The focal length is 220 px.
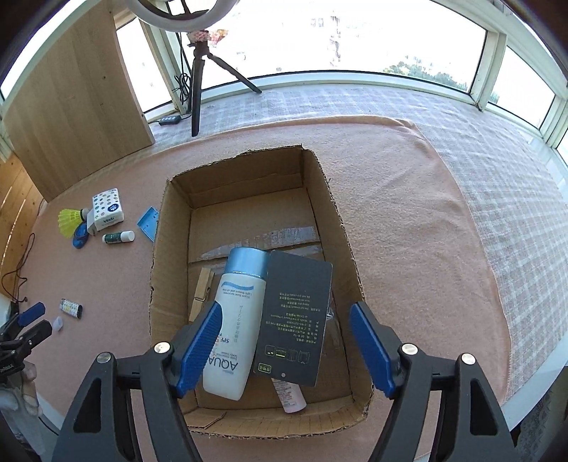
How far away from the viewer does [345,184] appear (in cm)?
27.3

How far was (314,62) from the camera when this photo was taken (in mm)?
401

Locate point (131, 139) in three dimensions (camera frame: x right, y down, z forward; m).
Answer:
(-0.344, -0.241, 0.358)

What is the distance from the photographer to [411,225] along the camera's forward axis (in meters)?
0.239

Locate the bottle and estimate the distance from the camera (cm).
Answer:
[236, 327], 17.5 cm

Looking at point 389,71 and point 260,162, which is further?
point 389,71

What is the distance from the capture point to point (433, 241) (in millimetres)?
227

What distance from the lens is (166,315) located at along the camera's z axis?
6.97 inches

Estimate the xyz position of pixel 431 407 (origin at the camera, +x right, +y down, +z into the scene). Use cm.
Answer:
(15.9, 17.4, 14.8)

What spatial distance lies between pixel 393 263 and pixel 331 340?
0.108m

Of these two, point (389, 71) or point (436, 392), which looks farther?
point (389, 71)

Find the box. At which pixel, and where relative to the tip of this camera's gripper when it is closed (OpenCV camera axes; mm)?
[351, 270], offset (50, -18, 31)

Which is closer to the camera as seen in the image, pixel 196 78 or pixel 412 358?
pixel 412 358

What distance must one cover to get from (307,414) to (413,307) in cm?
15.0

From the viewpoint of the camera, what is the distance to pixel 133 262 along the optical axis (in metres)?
0.255

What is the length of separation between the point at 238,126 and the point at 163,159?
157 mm

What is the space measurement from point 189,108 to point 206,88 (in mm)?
82

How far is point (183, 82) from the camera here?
343 mm

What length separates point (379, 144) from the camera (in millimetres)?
305
